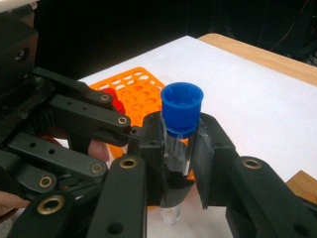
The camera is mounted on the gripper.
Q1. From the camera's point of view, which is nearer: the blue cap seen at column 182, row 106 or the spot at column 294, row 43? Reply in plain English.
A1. Closer: the blue cap seen at column 182, row 106

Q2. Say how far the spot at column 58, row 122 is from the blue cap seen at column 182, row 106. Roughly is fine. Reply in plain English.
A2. The distance is about 100 mm.

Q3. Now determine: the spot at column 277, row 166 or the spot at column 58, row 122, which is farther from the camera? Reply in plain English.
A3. Probably the spot at column 277, row 166.

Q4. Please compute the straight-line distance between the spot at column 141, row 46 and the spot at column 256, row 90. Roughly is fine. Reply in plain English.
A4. approx 992 mm

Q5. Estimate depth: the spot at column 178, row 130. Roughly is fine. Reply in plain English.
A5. 76 mm from the camera.

